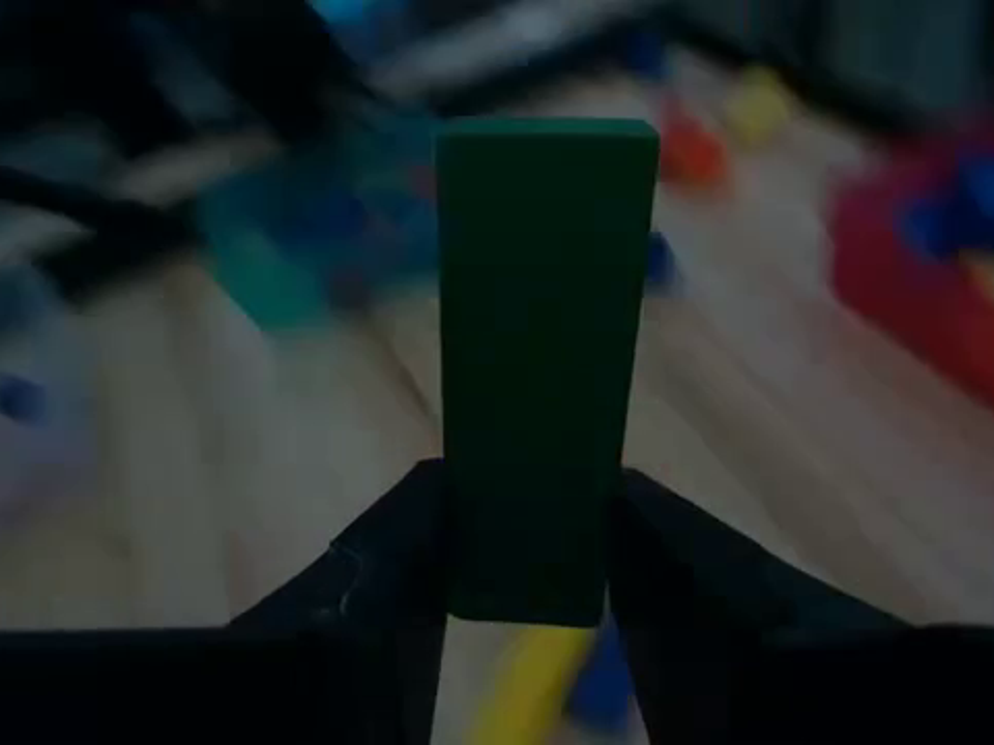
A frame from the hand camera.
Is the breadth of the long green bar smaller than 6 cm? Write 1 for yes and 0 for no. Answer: 1
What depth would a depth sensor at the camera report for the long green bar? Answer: Approximately 7.8 cm.
